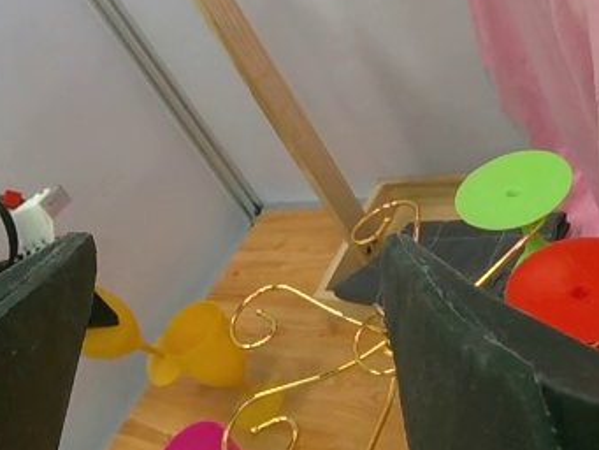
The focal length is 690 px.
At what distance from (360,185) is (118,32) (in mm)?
475

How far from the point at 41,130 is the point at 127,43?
0.218m

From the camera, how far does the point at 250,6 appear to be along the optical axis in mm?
958

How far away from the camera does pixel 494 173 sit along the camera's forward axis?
0.471m

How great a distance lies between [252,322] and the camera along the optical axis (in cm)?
105.1

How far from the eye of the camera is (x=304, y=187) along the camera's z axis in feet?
3.994

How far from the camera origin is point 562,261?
0.386 m

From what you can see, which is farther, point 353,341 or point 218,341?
point 353,341

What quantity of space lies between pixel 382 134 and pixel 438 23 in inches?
8.90

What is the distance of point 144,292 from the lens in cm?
114.6

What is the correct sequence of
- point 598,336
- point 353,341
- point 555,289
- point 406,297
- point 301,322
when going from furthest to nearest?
1. point 301,322
2. point 353,341
3. point 555,289
4. point 598,336
5. point 406,297

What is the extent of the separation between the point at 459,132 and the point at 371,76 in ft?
0.480

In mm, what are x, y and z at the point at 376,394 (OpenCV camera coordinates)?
(91, 200, 838)

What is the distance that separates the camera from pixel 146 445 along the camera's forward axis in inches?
38.29

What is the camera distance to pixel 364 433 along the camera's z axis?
807 mm

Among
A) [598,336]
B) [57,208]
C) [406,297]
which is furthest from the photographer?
[57,208]

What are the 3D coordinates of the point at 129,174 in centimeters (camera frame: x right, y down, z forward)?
(-28.3, -8.4, 112.1)

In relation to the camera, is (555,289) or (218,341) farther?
(218,341)

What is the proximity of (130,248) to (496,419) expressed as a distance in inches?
42.70

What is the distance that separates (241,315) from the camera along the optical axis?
107.9cm

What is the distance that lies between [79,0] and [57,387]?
1041mm

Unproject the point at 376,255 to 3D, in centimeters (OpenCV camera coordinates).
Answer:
(10.9, 4.2, 99.1)

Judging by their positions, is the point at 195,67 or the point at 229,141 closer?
the point at 195,67
